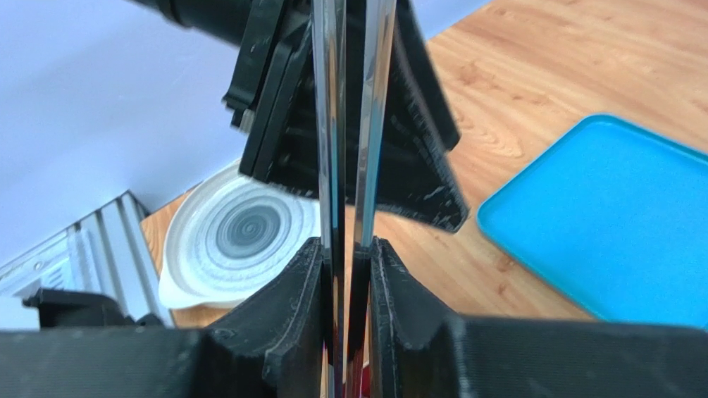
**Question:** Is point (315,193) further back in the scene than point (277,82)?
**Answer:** Yes.

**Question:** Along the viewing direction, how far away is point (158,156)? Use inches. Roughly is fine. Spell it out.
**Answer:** Twenty-three inches.

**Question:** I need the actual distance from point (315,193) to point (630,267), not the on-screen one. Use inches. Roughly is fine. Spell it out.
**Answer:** Twelve inches.

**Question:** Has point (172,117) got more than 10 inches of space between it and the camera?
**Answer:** Yes.

